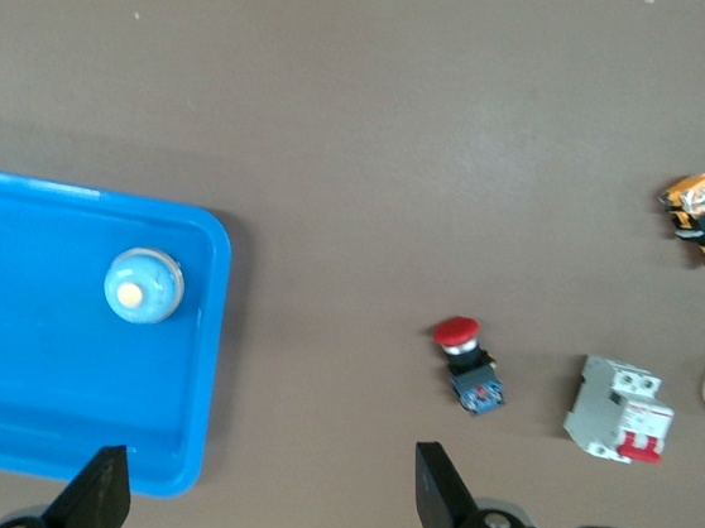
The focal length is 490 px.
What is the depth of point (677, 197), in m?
0.386
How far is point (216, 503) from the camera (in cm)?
47.3
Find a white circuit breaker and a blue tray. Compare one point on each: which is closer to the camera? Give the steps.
White circuit breaker: pixel (619, 423), depth: about 37.6 cm
Blue tray: pixel (24, 374), depth: about 45.3 cm
Depths: 37.6 < 45.3
Closer: white circuit breaker
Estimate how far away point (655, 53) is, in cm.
38.4
